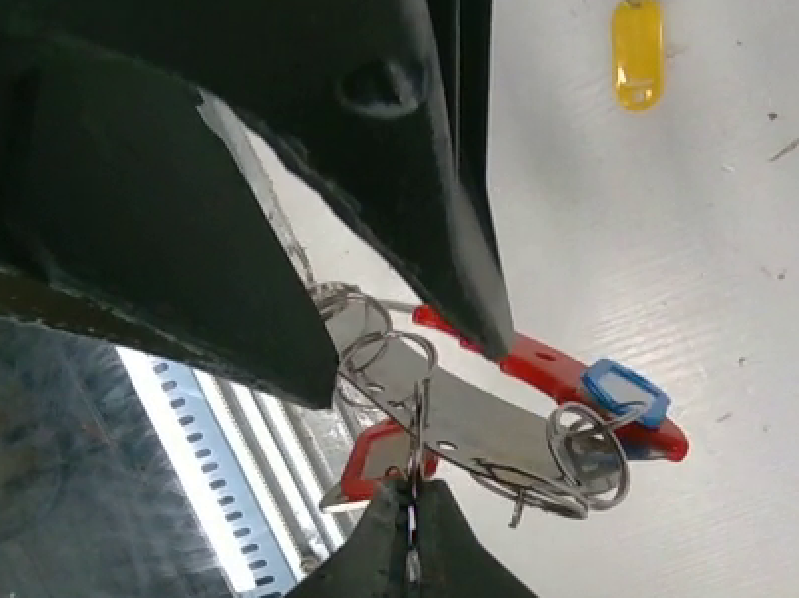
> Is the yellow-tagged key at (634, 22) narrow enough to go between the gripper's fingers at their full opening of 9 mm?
nope
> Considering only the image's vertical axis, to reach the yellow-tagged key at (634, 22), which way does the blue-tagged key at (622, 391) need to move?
up
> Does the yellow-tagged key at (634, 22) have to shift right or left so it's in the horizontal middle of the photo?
left
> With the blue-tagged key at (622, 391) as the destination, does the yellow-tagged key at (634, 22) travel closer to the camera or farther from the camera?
closer
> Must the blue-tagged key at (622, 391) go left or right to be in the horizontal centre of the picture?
left
